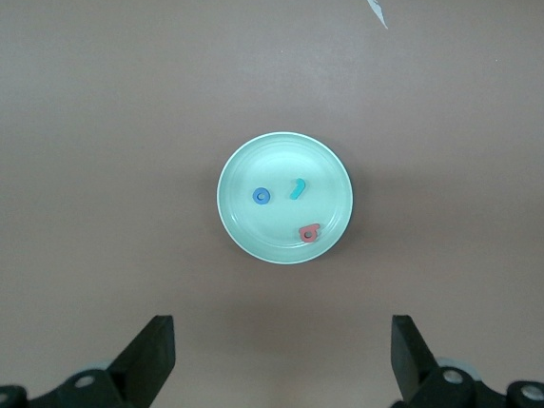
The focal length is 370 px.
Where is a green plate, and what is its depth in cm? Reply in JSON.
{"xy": [302, 175], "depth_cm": 55.1}
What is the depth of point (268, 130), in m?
0.55
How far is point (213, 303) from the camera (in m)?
0.60
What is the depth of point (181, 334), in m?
0.61
